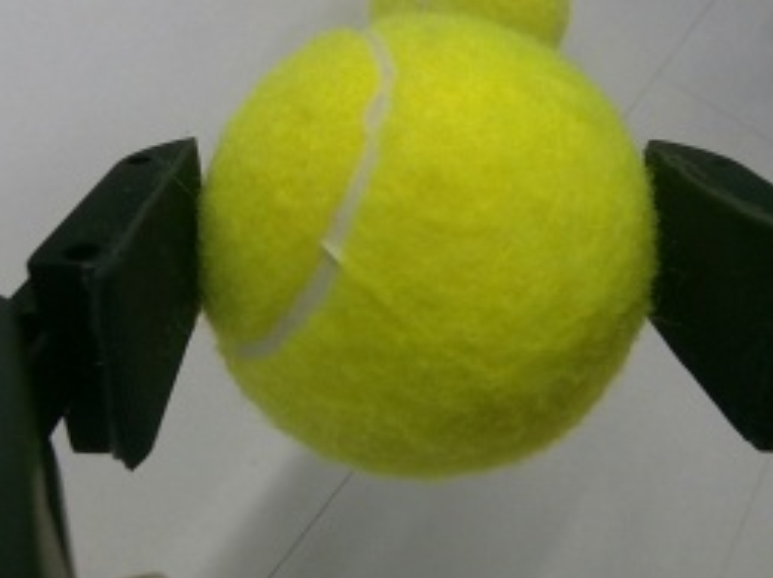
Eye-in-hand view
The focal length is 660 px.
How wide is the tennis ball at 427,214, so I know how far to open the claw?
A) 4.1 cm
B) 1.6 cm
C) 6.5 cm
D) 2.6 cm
C
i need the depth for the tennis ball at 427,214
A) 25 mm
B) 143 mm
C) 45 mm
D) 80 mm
D
